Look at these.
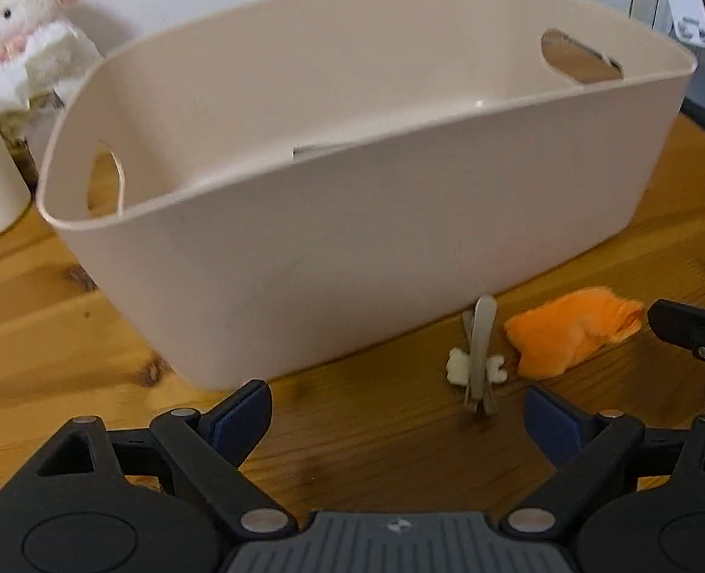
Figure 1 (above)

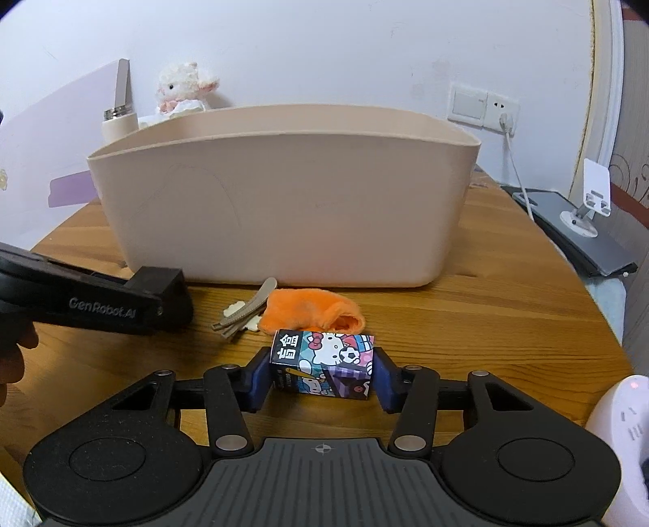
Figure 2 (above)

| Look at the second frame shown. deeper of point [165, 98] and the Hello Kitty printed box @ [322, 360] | Point [165, 98]. |
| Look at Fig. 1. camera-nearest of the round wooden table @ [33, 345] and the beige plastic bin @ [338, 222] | The beige plastic bin. |
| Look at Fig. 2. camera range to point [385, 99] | 550 millimetres. |
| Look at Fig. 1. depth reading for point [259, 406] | 132 millimetres. |
